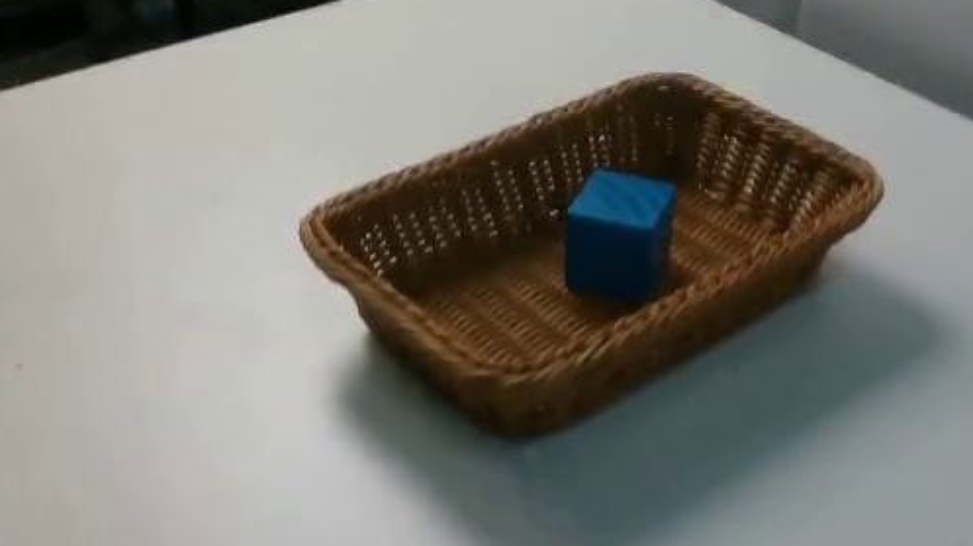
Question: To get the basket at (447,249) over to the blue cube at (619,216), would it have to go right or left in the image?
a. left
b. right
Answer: b.

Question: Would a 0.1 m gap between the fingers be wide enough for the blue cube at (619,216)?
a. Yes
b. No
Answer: a.

